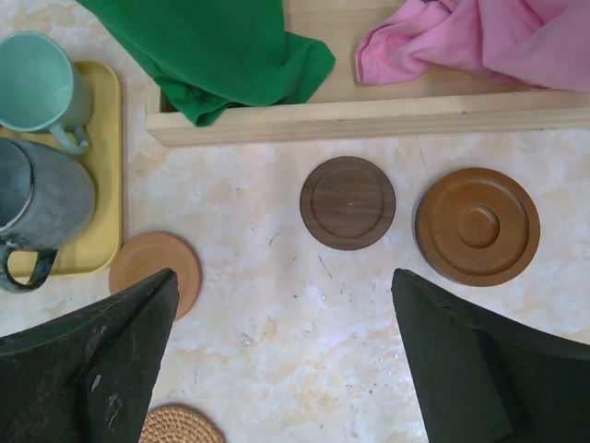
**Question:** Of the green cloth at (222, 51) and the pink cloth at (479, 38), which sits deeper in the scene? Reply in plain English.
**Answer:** Of the two, the green cloth at (222, 51) and the pink cloth at (479, 38), the farther is the pink cloth.

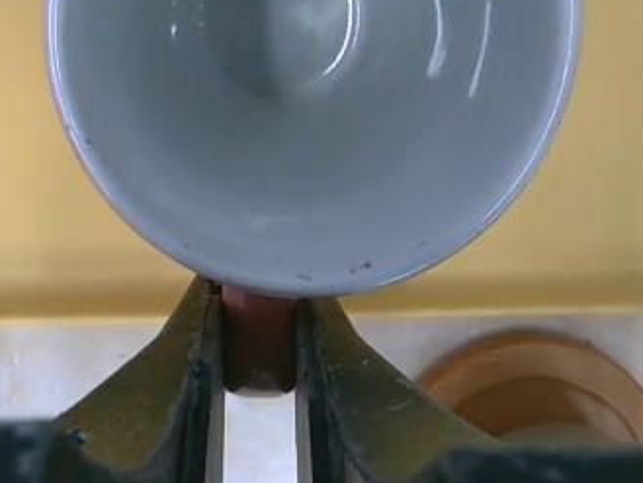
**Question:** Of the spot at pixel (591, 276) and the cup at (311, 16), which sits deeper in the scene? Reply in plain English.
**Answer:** Of the two, the spot at pixel (591, 276) and the cup at (311, 16), the farther is the spot at pixel (591, 276).

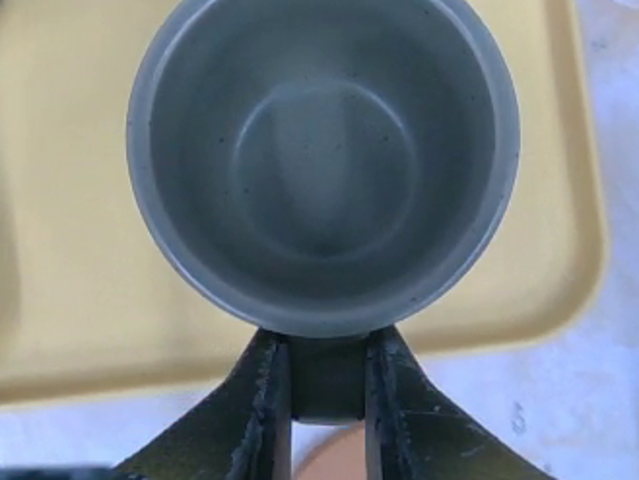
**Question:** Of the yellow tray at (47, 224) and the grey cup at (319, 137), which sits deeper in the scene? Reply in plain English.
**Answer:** Of the two, the yellow tray at (47, 224) and the grey cup at (319, 137), the farther is the yellow tray.

